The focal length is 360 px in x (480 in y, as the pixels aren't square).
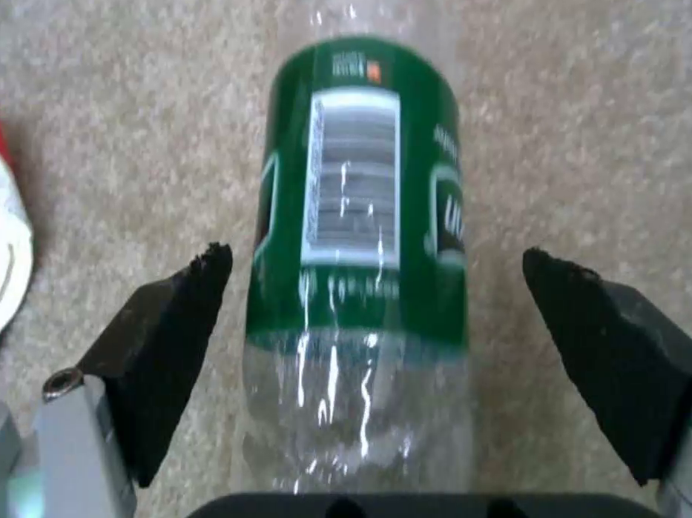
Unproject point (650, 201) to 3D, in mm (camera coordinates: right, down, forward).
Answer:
(112, -16, 129)

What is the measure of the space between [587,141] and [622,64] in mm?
36

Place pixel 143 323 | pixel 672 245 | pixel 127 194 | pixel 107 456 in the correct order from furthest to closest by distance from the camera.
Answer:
pixel 127 194 > pixel 672 245 > pixel 143 323 > pixel 107 456

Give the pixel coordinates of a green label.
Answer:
[360, 237]

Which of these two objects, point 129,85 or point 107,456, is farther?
point 129,85

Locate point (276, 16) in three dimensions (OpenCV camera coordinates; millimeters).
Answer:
(-37, -98, 193)

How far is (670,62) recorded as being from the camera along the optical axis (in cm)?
14.7

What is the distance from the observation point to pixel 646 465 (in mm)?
76

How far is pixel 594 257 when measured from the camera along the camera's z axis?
0.414ft

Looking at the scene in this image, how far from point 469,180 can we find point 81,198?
179 millimetres

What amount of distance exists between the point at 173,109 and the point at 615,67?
8.06 inches

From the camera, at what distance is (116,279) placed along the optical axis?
0.506ft

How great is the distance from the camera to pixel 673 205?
128 millimetres

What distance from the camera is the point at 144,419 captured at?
0.251 feet

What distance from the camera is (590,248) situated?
0.127 m

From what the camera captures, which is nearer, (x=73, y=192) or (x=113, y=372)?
(x=113, y=372)

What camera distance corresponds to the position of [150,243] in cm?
15.8
